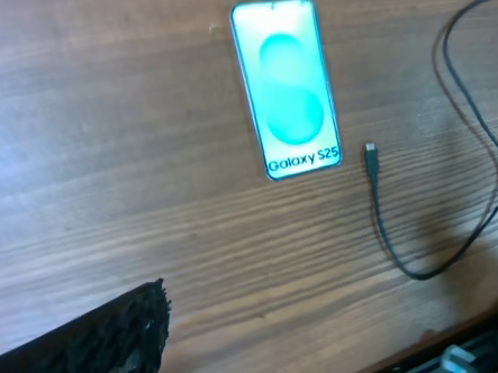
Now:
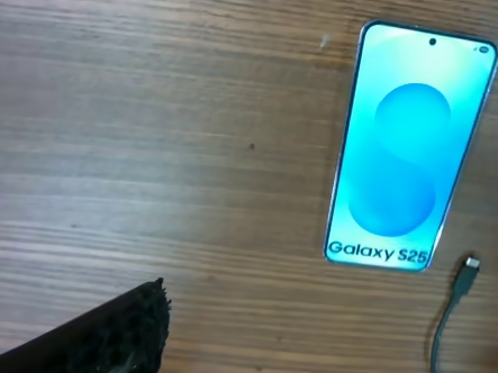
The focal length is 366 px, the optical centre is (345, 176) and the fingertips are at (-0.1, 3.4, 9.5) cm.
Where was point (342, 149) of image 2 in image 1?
[249, 93]
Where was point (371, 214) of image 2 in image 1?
[286, 130]
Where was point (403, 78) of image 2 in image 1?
[264, 33]
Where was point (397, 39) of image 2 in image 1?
[252, 12]
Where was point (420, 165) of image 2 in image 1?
[301, 85]
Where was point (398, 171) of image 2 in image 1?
[290, 94]
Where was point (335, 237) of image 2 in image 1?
[270, 158]
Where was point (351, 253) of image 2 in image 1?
[286, 166]
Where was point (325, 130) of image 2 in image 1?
[233, 84]
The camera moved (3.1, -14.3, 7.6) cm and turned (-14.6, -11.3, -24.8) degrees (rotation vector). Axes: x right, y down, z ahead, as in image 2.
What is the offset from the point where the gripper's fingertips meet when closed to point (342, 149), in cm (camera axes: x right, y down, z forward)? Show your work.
Same point in image 1: (249, 93)
Lens distortion: small
Corrected for the turn = (249, 93) rotated by (14.6, 11.3, 24.8) degrees = (383, -29)
Shift in y = -29 - 149 = -178 px
Pixels from centre = -29 - 176 = -205 px
Depth = (focal length × move down - pixels from centre × move ahead) / shift = (366 × (-14.3) - (-205) × 7.6) / (-178) = (-5233.8 - (-1558)) / (-178) = -3675.8 / (-178) = 20.7 cm
Right of the camera = (x - centre x) × depth / focal length = (342 - 345) × 20.7 / 366 = -0.2 cm
Down from the camera = (y - centre y) × depth / focal length = (149 - 176) × 20.7 / 366 = -1.5 cm
From the fingertips = (right, down, depth) - fingertips = (-0.2, -1.5, 20.7) - (-0.1, 3.4, 9.5) = (-0.1, -4.9, 11.2) cm
Would closing now pinch that exact spot? no
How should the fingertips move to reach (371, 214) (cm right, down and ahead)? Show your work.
Same point in image 1: (286, 130)
Lens distortion: small
Corrected for the turn = (286, 130) rotated by (14.6, 11.3, 24.8) degrees = (403, 27)
Shift in y = 27 - 214 = -187 px
Pixels from centre = 27 - 176 = -149 px
Depth = (focal length × move down - pixels from centre × move ahead) / shift = (366 × (-14.3) - (-149) × 7.6) / (-187) = (-5233.8 - (-1132.4)) / (-187) = -4101.4 / (-187) = 21.9 cm
Right of the camera = (x - centre x) × depth / focal length = (371 - 345) × 21.9 / 366 = 1.6 cm
Down from the camera = (y - centre y) × depth / focal length = (214 - 176) × 21.9 / 366 = 2.3 cm
From the fingertips = (right, down, depth) - fingertips = (1.6, 2.3, 21.9) - (-0.1, 3.4, 9.5) = (1.7, -1.1, 12.4) cm
Would closing now pinch that exact spot? no
